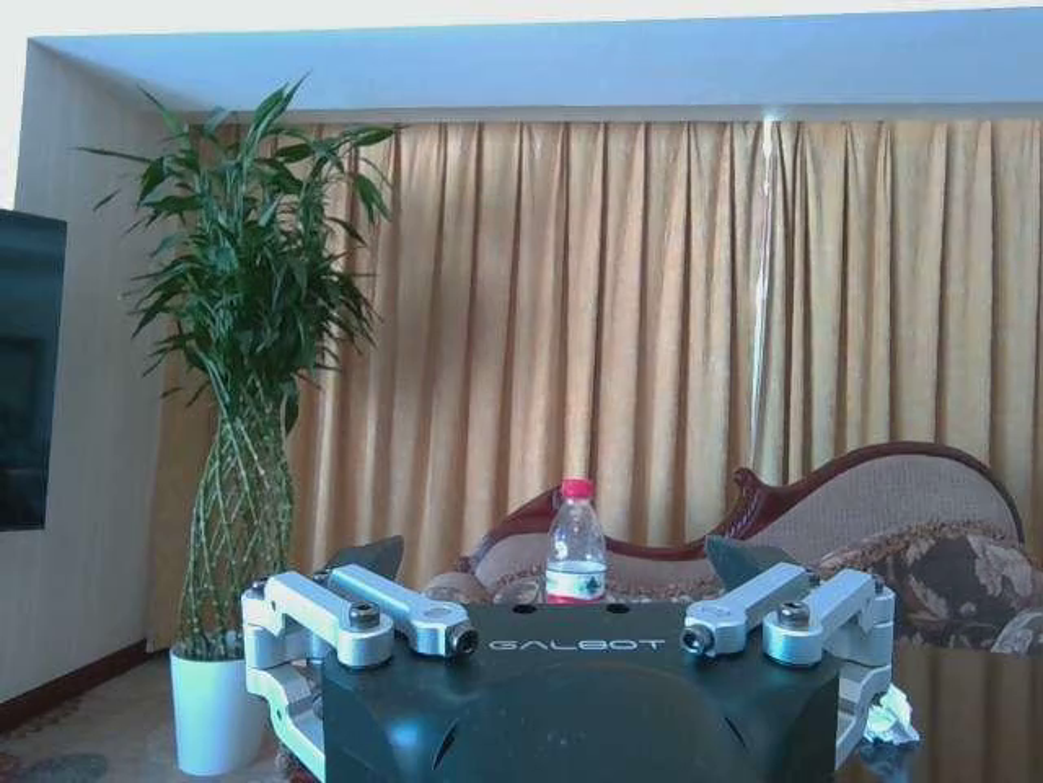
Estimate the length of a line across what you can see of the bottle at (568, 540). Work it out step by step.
Real size ≈ 5.7 cm
Opposite edges: (550, 540), (603, 540)
Apparent size = 603 - 550 = 53 px
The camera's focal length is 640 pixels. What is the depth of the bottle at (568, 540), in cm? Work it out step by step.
Distance = focal length * real size / apparent size = 640 * 5.7 / 53 = 68.8 cm
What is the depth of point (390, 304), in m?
2.737
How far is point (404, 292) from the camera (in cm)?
273.3
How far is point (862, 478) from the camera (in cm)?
195.9
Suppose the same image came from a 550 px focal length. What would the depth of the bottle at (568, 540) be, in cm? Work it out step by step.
Distance = focal length * real size / apparent size = 550 * 5.7 / 53 = 59.2 cm
